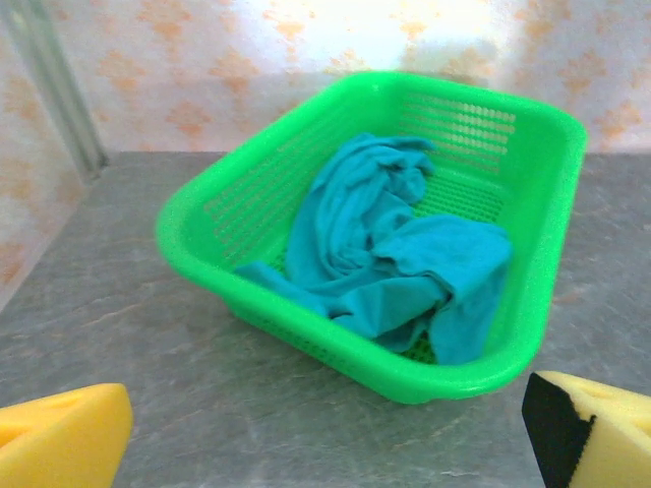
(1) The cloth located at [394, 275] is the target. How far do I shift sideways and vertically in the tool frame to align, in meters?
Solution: Aligning the claw with the cloth located at [394, 275] in the gripper frame takes 0.049 m to the right and 0.073 m down.
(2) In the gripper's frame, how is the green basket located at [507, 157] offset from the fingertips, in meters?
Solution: Move the gripper 0.204 m to the right, 0.035 m down and 0.384 m forward.
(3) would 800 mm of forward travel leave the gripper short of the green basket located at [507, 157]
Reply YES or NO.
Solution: NO
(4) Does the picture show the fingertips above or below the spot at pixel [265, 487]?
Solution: The fingertips appear above the spot at pixel [265, 487] in the picture.
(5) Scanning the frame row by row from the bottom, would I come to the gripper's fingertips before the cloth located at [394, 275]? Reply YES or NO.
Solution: YES.
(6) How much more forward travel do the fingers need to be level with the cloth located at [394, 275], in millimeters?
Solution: Roughly 182 mm ahead of the tips.
